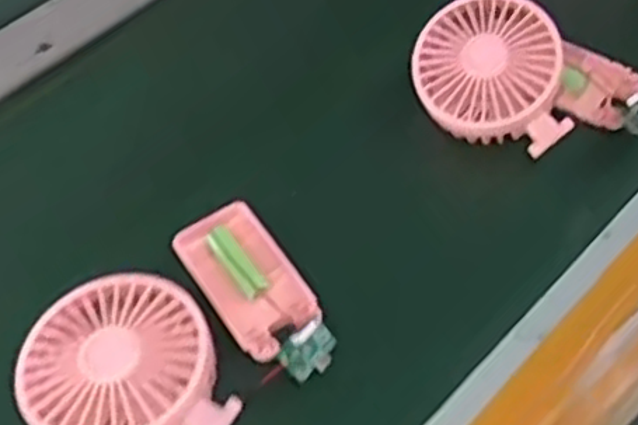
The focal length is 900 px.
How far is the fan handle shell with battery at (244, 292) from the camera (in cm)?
48.5
